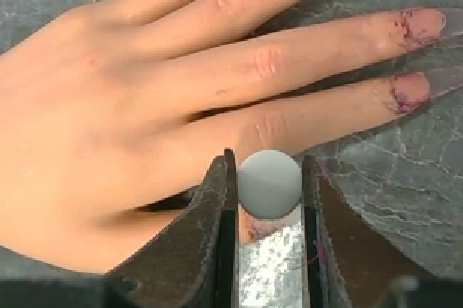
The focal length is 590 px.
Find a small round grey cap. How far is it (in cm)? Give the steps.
Pixel: (266, 176)
Opposite edges: (269, 150), (269, 220)
Size in pixels = 220 − 150 = 70 px
Real size ≈ 1.5 cm
Distance from the camera = focal length × real size ÷ size in pixels = 590 × 1.5 ÷ 70 = 12.6 cm
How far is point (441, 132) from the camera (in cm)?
17.4
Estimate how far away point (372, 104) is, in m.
0.17
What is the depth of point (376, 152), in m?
0.18
